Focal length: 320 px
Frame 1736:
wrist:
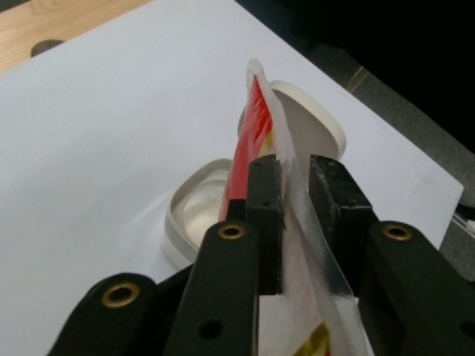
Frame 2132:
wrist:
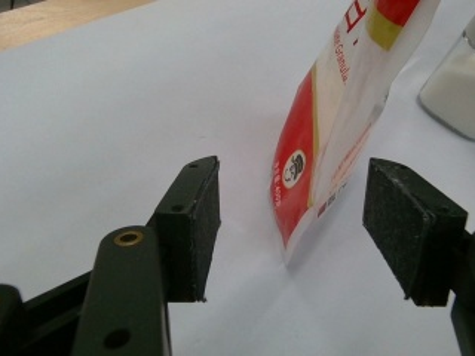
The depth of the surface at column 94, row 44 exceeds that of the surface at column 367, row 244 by 8 cm.
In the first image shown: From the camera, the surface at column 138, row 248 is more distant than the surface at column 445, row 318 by 26 cm.
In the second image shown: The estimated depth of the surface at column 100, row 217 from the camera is 19 cm.
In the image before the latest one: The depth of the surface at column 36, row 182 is 31 cm.
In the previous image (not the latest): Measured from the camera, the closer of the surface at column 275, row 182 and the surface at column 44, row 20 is the surface at column 275, row 182.
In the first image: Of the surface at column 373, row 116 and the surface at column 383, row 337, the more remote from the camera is the surface at column 373, row 116.
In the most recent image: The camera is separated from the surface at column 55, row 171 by 20 cm.
